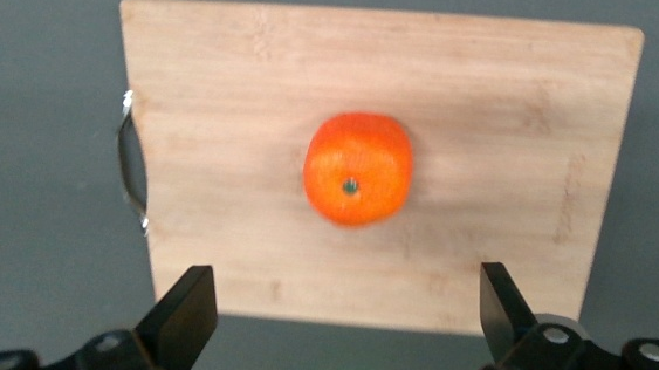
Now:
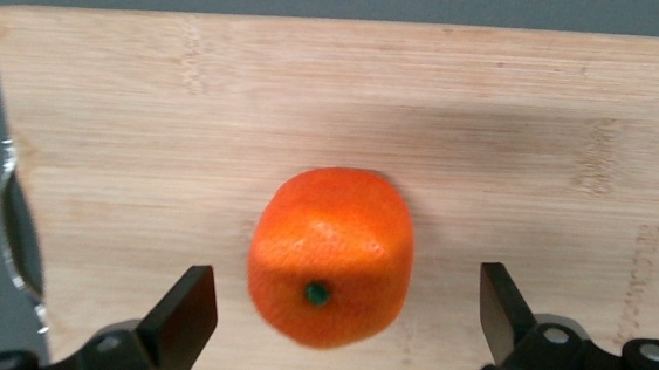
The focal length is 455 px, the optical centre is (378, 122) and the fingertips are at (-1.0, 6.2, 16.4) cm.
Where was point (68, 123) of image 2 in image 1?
[171, 81]
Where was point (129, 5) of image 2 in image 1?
out of view
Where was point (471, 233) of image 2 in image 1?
[453, 161]
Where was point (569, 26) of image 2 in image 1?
[522, 15]
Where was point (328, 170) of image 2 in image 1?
[353, 114]
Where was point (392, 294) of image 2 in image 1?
[398, 191]
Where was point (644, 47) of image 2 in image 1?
[571, 30]
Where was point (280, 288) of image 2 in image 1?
[326, 183]
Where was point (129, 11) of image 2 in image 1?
[217, 2]
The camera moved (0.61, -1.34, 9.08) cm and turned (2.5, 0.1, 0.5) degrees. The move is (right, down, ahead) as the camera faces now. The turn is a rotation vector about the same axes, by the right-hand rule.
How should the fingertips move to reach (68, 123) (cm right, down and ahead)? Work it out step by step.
Match in image 1: (171, 81)
Lens distortion: small
Corrected for the turn = (171, 81) rotated by (-2.5, -0.1, -0.5) degrees = (170, 103)
Parallax in x = 170 - 68 = 102 px
Pixels from centre = 170 - 378 = -208 px
Depth = (focal length * move right - pixels from centre * move ahead) / parallax = (455 * 0.61 - (-208) * 9.08) / 102 = (277.55 - (-1888.64)) / 102 = 2166.19 / 102 = 21.2 cm
Right of the camera ≈ -14.6 cm
Down from the camera ≈ 0.1 cm
From the fingertips = (right, down, depth) - fingertips = (-14.6, 0.1, 21.2) - (-1.0, 6.2, 16.4) = (-13.6, -6.1, 4.8) cm
Would closing now pinch that exact spot? no
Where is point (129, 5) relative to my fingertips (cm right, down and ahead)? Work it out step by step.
Match in image 1: out of view, so can't triangulate
Depth by eye ≈ 20.7 cm
Right of the camera = (x - centre x) * depth / focal length = (129 - 378) * 20.7 / 455 = -11.3 cm
Down from the camera = (y - centre y) * depth / focal length = (5 - 122) * 20.7 / 455 = -5.3 cm
From the fingertips = (right, down, depth) - fingertips = (-11.3, -5.3, 20.7) - (-1.0, 6.2, 16.4) = (-10.3, -11.5, 4.3) cm
Would closing now pinch that exact spot? no
